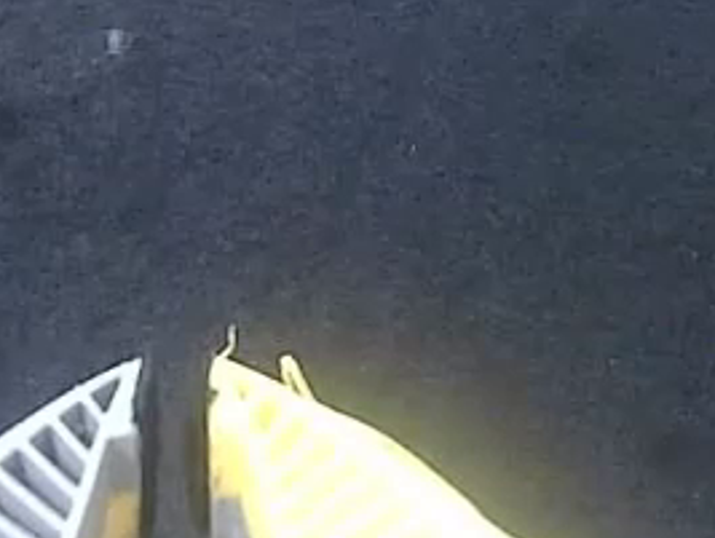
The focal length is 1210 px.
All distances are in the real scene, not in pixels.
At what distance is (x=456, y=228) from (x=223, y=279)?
5.8cm

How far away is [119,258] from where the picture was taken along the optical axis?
28.2cm

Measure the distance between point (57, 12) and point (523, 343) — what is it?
0.161 meters

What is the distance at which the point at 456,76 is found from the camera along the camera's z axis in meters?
0.326

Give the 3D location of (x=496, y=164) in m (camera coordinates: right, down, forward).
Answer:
(0.035, -0.026, 0.308)

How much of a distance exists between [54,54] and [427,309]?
12.6 centimetres

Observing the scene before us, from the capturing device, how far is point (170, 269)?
0.281 meters

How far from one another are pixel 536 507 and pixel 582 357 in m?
0.038

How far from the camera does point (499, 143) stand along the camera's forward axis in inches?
12.26

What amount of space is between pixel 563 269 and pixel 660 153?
4.8 centimetres

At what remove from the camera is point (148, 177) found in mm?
297

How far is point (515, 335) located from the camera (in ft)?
0.906

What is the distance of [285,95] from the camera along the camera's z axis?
318 millimetres

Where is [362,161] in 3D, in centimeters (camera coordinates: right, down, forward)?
(0.1, -2.7, 30.5)

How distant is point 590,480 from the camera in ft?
0.840

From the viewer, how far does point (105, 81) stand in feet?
1.041

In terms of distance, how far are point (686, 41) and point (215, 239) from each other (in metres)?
0.147

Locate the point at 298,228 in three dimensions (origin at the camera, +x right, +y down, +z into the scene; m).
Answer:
(-0.014, -0.010, 0.291)
